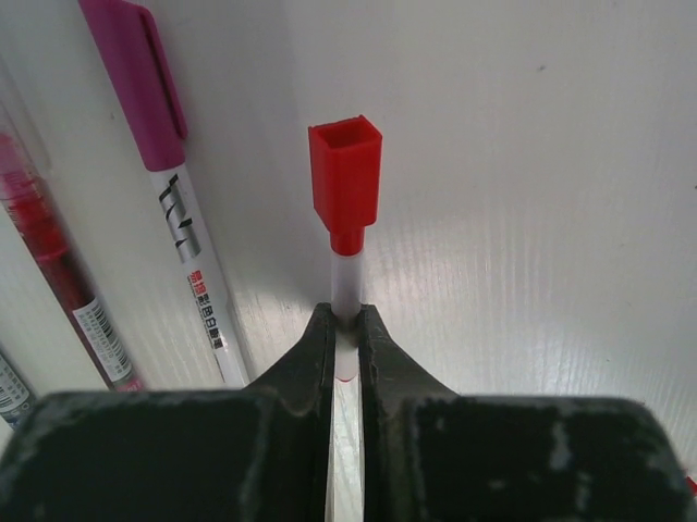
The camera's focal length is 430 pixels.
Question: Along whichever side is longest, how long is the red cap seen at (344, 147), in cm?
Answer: 3.3cm

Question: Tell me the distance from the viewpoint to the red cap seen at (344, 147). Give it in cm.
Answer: 9.3cm

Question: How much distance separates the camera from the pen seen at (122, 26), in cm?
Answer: 9.9cm

